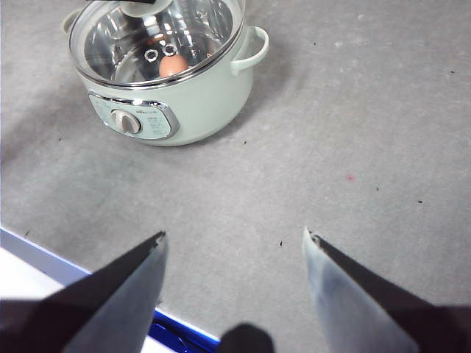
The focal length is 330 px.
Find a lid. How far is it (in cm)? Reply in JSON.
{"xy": [120, 42], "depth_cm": 49.4}
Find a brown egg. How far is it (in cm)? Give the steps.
Pixel: (172, 65)
Endpoints: (159, 68), (185, 60)
Apparent size = √((185 − 159)² + (68 − 60)²) = 27 px
Actual size ≈ 4.1 cm
Distance = focal length × actual size ÷ apparent size = 330 × 4.1 ÷ 27 = 50.1 cm
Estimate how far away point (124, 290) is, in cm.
8.9
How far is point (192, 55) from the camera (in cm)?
53.5
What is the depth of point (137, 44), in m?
0.51
